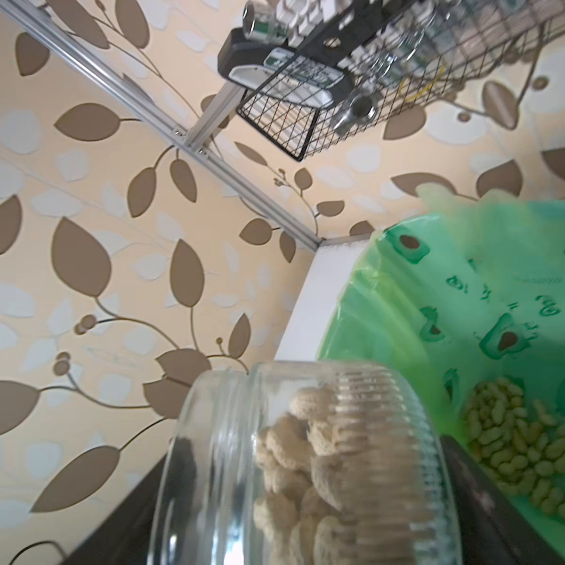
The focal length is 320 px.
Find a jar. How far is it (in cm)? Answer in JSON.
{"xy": [391, 519], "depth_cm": 6.7}
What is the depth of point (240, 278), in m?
0.840
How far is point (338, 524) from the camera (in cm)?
6.7
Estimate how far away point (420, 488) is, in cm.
7.1
